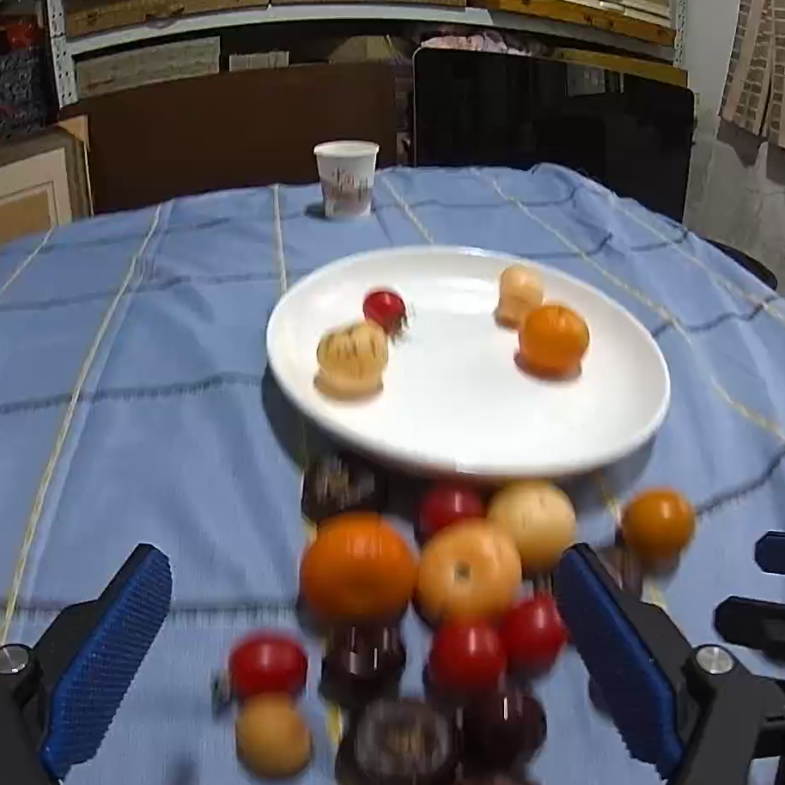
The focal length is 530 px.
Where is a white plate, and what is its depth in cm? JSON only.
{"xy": [453, 408], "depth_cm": 30.8}
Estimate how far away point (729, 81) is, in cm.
110.6
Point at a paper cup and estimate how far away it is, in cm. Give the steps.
Position in the image: (343, 160)
Endpoints: (319, 179), (373, 179)
Span in pixels = 373 - 319 = 54 px
Real span ≈ 5.9 cm
Depth = focal length · real span / span in pixels = 530 · 5.9 / 54 = 57.9 cm
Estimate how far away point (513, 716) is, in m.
0.152
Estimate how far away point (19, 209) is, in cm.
108.5
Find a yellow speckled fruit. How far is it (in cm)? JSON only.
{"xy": [271, 730], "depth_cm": 15.2}
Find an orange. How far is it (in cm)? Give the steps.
Position in the image: (357, 571)
Endpoints: (301, 566), (416, 566)
Span in pixels = 416 - 301 = 115 px
Real span ≈ 4.5 cm
Depth = focal length · real span / span in pixels = 530 · 4.5 / 115 = 20.7 cm
